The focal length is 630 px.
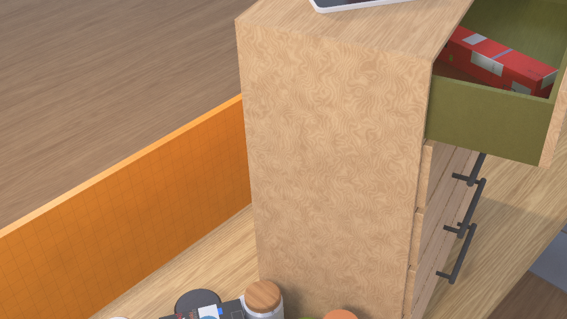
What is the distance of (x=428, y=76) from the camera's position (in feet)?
2.31

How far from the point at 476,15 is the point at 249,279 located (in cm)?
62.6

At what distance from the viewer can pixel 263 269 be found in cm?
106.5

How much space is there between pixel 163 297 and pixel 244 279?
155 millimetres

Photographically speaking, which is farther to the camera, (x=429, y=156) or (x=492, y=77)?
(x=492, y=77)

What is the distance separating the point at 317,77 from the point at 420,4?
0.17 metres

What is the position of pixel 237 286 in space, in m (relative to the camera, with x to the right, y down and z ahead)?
(-0.087, 0.240, 1.195)

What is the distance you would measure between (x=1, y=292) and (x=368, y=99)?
2.695 feet

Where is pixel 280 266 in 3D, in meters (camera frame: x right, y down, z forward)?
(-0.006, 0.177, 1.039)

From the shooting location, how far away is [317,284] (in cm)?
102.0

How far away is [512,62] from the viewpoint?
825 millimetres

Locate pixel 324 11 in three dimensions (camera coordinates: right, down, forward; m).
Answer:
(0.052, -0.185, 0.791)

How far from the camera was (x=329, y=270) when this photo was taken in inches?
38.71

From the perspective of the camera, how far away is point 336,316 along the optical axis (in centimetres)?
95.5

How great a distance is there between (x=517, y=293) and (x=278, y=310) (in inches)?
51.43

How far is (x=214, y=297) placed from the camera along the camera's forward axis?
113.2 cm

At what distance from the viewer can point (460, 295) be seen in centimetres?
115.7

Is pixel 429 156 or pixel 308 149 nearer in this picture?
pixel 429 156

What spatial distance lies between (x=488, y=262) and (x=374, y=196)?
0.48 meters

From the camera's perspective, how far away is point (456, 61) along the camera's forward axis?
0.89 metres
